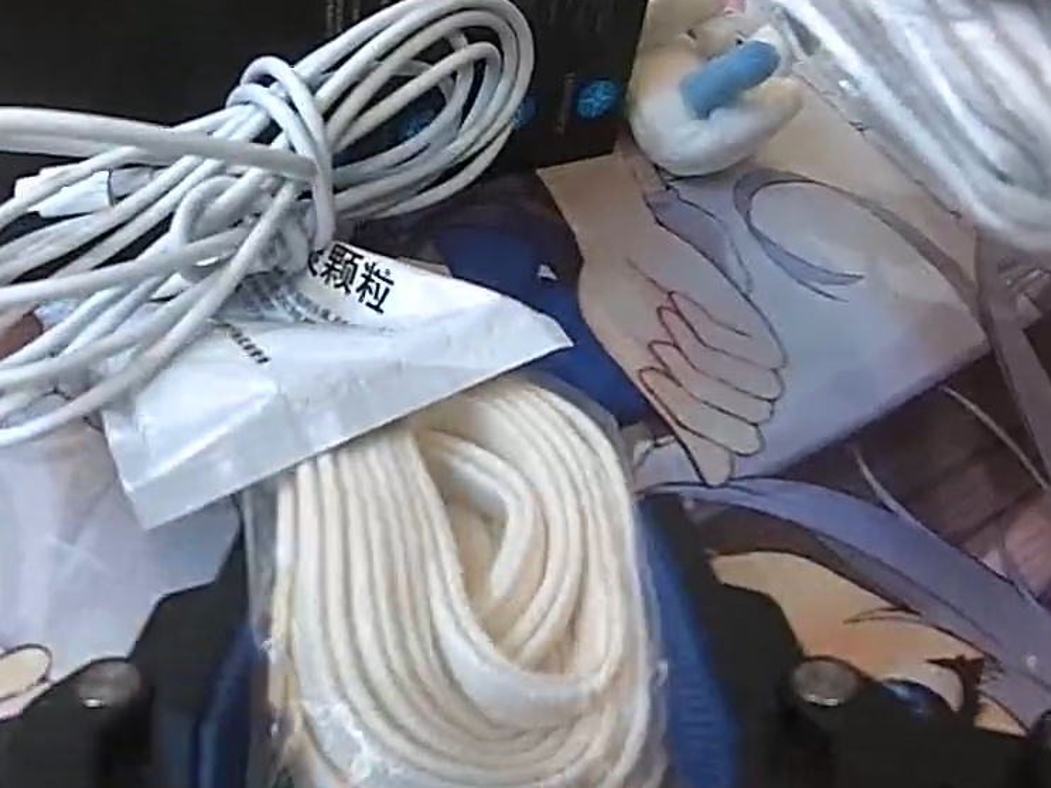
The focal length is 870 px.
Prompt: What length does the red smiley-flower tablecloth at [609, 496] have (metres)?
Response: no red smiley-flower tablecloth in view

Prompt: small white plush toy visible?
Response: yep

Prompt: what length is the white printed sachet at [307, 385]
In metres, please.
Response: 0.059 m

